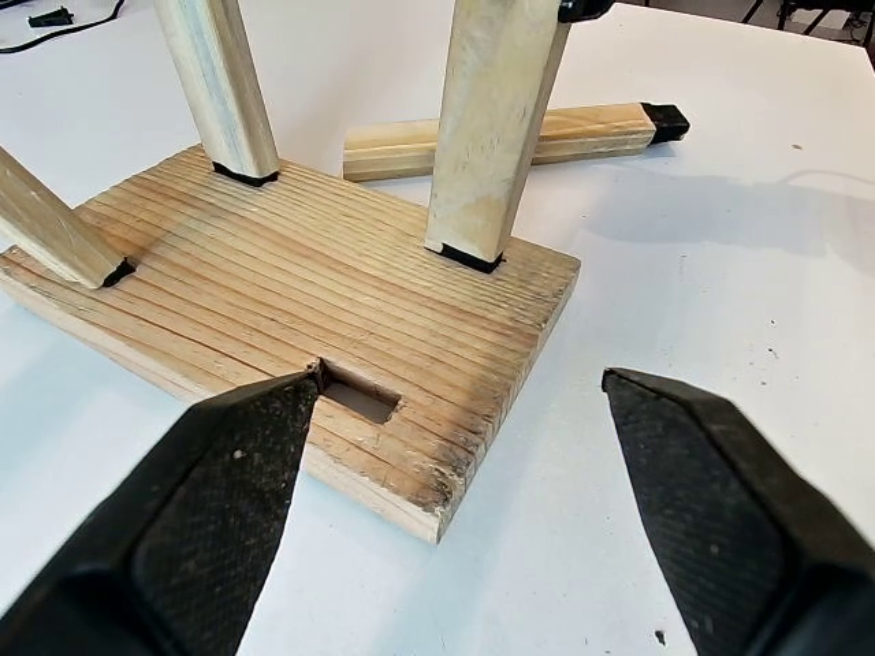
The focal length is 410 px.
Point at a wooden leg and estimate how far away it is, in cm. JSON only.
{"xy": [205, 33], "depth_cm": 17.8}
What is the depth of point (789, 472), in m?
0.056
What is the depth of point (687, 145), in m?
0.297
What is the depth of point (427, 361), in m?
0.156
